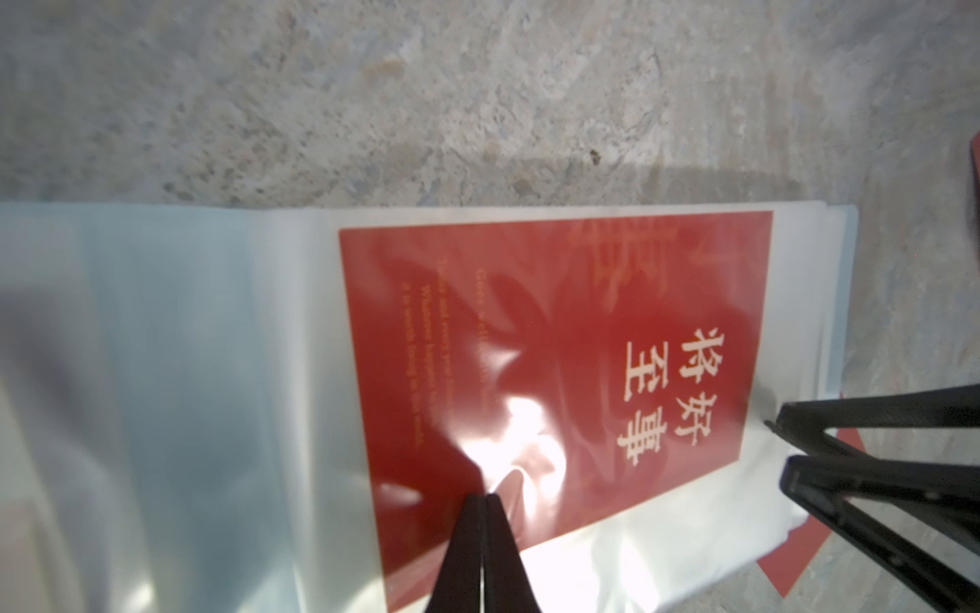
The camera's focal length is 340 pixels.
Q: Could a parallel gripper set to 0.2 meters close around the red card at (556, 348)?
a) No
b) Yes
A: b
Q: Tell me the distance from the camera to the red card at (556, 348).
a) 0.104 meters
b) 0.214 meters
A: a
